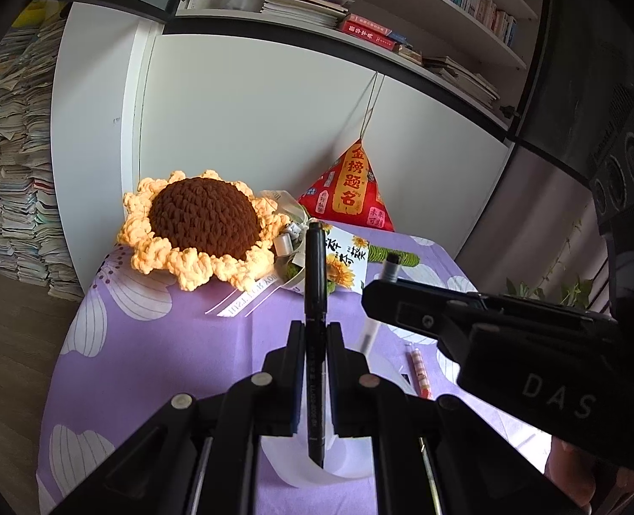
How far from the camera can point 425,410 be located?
0.211 feet

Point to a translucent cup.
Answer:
(317,471)

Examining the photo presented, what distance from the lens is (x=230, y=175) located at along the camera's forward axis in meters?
0.56

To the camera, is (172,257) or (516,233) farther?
(516,233)

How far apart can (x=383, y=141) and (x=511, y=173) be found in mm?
548

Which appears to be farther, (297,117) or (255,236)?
(297,117)

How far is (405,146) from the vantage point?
23.50 inches

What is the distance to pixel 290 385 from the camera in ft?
0.24

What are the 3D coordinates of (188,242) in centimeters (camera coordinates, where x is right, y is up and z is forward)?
(-12.3, 1.5, 22.8)

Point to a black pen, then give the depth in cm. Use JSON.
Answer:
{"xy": [315, 310], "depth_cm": 11.8}

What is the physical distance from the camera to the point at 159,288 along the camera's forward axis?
0.23m

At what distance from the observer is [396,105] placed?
0.53 m

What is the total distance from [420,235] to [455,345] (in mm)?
788

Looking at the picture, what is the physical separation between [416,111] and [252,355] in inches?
24.99

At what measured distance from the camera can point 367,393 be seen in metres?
0.07

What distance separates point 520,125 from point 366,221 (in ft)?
2.27

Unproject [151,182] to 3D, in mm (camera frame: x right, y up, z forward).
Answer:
(-212, 97, 275)

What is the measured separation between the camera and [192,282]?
8.38 inches

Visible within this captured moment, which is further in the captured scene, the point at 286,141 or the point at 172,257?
the point at 286,141
